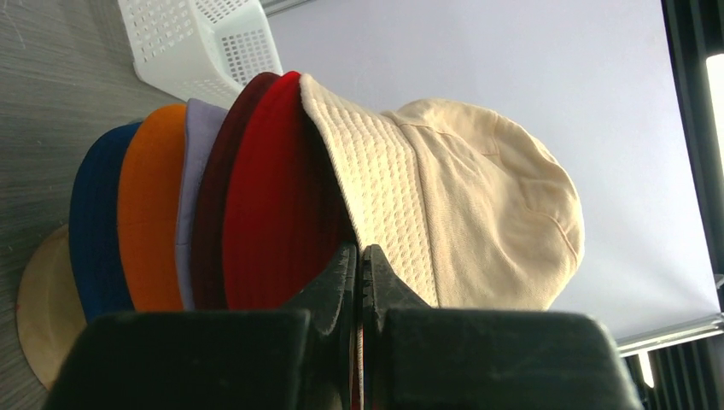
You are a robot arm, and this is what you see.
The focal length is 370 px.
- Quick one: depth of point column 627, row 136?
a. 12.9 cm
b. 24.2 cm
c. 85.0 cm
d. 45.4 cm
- c
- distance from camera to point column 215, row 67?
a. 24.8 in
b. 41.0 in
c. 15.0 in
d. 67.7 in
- c
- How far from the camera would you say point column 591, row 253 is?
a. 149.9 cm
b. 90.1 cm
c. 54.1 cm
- b
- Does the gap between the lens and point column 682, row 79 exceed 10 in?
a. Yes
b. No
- a
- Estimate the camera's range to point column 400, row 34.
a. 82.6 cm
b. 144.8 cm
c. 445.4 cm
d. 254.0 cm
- a
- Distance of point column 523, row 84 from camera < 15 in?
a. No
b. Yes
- a
